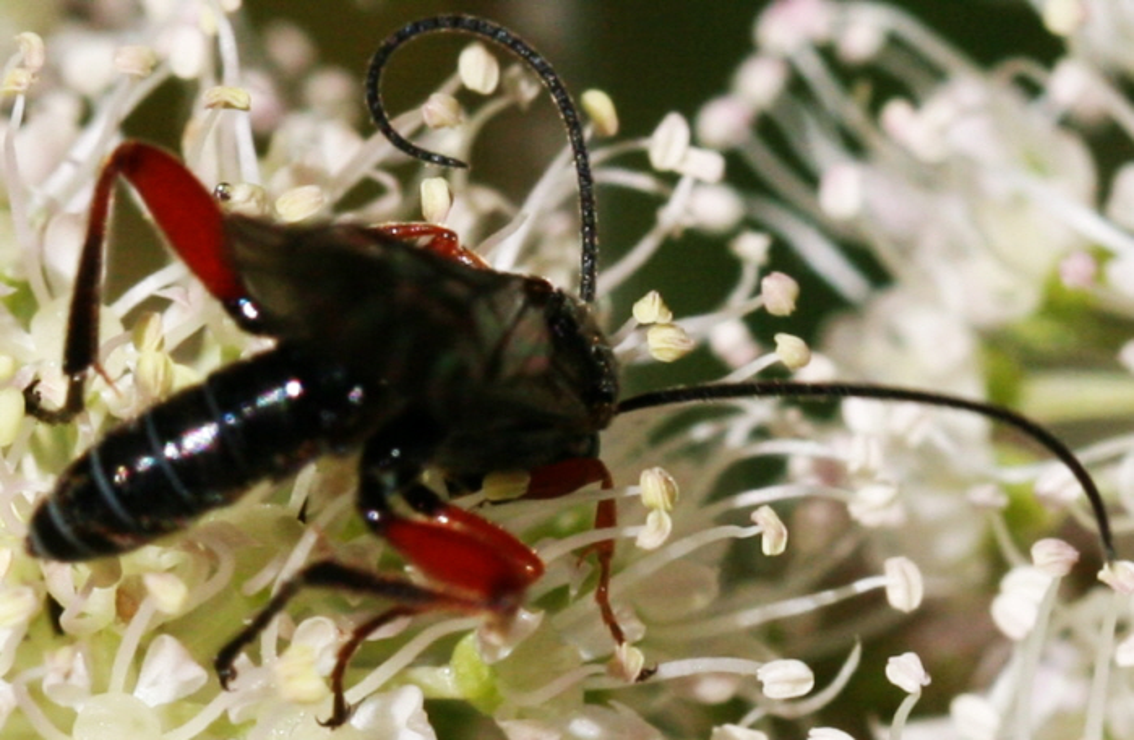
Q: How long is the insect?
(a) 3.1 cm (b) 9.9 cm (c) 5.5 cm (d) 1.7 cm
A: (d)
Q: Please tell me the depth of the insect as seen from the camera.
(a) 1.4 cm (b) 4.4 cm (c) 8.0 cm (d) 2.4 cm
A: (b)
